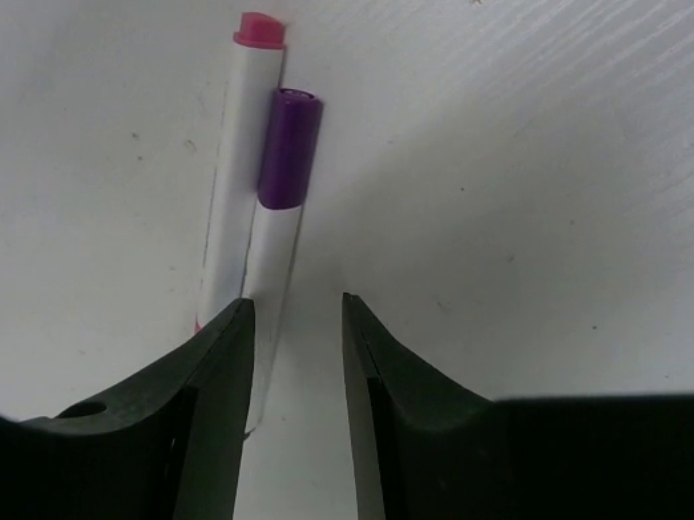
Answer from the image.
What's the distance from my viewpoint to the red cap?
5.2 inches

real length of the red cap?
0.5 inches

